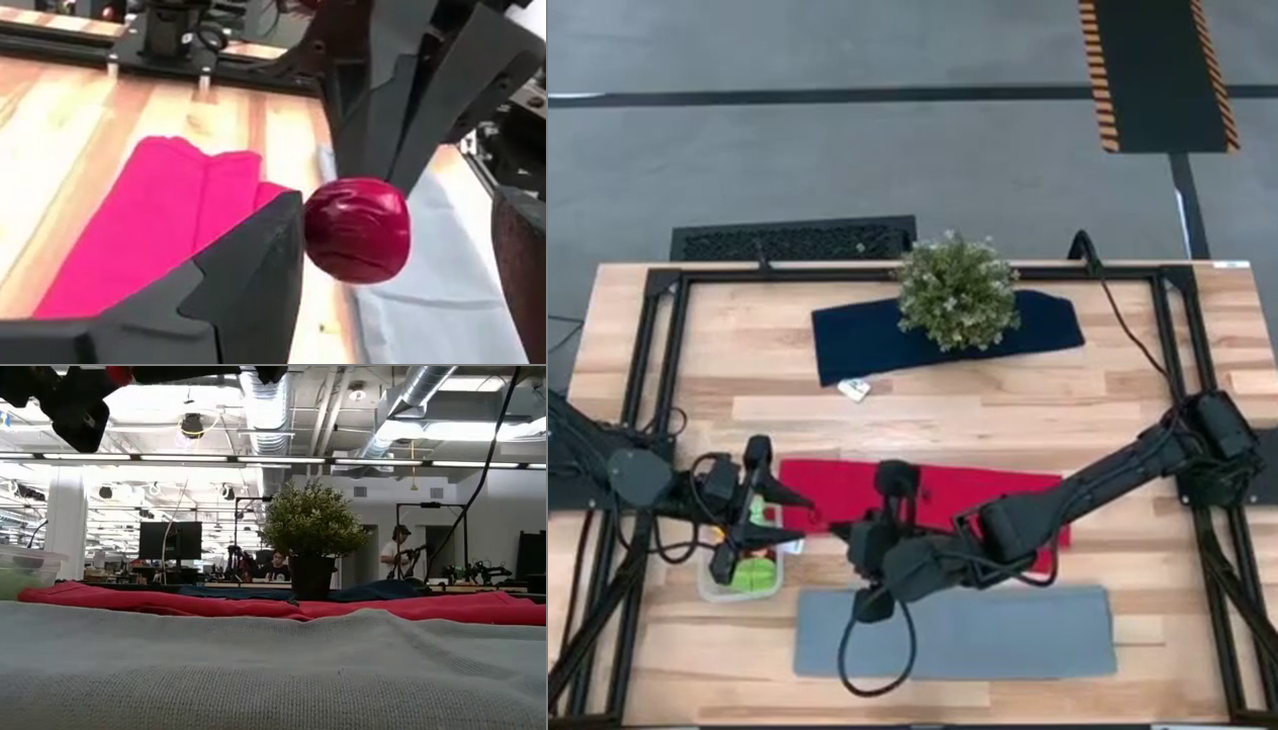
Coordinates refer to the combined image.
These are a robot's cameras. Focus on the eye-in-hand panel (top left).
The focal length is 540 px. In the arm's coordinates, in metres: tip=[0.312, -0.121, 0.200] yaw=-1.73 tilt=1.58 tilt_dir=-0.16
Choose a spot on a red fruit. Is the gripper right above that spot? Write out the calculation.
Red fruit: pixel (354, 229)
Where the gripper would land: (394, 218)
Error right in the image ~ -0.008 m
Error up in the image ~ 0.000 m
Image right, in the arm's axes = (cos(yaw), sin(yaw)) = (cos(-1.73), sin(-1.73)) = (-0.159, -0.987)
Image up, in the arm's axes = (-sin(yaw), cos(yaw)) = (0.987, -0.159)
Move = error right * image right + error up * image up = -0.008 * (-0.159, -0.987) + 0.000 * (0.987, -0.159) = (0.001, 0.008) m
New position = tip + move = (0.312, -0.121) + (0.001, 0.008) = (0.313, -0.113) m
Length of the move = sqrt(0.001**2 + 0.008**2) = 0.008 m
Lined up (within 0.02 m)? 0.008 < 0.02, so yes
